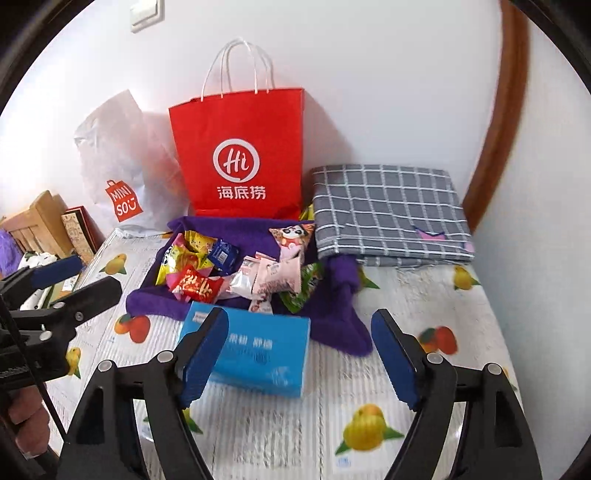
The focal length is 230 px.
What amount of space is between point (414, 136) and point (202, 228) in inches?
19.75

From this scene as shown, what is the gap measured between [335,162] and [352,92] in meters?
0.164

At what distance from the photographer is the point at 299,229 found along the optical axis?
14.70 inches

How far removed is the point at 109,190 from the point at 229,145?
0.298 metres

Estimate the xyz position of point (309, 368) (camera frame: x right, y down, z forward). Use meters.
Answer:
(0.012, 0.151, 0.267)

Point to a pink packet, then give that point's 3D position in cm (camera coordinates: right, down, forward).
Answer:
[277,277], at (-3.0, 3.4, 29.6)

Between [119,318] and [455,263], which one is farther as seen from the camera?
[455,263]

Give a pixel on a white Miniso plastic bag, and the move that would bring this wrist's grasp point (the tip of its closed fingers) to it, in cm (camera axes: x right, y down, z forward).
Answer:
(122, 174), offset (-33.8, -18.3, 18.6)

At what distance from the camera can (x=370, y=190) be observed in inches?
17.84

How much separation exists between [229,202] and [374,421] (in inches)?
17.08

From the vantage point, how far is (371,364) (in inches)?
10.53

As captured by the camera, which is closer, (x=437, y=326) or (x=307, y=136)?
(x=437, y=326)

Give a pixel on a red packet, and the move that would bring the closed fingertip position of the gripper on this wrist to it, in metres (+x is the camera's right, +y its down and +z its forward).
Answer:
(196, 288), offset (-0.149, 0.016, 0.169)

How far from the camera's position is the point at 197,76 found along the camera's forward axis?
32.1cm

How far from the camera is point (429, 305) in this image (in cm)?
33.3

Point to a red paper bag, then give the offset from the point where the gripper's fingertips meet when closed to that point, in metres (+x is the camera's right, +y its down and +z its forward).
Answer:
[240, 159], offset (-0.102, -0.192, 0.225)

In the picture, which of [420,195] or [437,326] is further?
[420,195]

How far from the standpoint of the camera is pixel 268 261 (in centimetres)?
33.5

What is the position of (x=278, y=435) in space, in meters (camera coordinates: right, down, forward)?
(-0.025, 0.214, 0.200)

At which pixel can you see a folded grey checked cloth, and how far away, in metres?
[392,214], 0.420 metres

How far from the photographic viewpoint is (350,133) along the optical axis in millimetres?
425

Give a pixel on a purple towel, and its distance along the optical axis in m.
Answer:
(344, 307), 0.300 m

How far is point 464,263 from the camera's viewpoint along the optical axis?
1.294 ft
